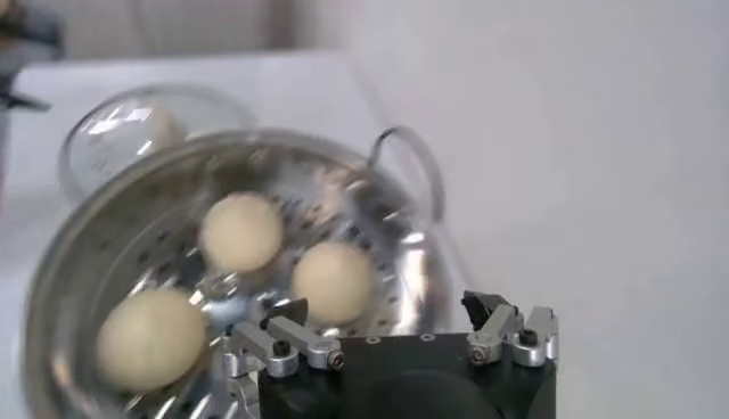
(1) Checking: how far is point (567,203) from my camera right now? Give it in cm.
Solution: 39.0 cm.
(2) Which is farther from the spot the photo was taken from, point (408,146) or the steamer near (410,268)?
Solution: Point (408,146).
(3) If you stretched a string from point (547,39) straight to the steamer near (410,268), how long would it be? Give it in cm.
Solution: 26.7 cm.
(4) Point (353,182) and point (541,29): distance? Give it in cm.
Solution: 24.7 cm.
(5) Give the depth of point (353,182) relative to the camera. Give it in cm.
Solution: 38.2 cm.
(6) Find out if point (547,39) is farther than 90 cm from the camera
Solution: No.
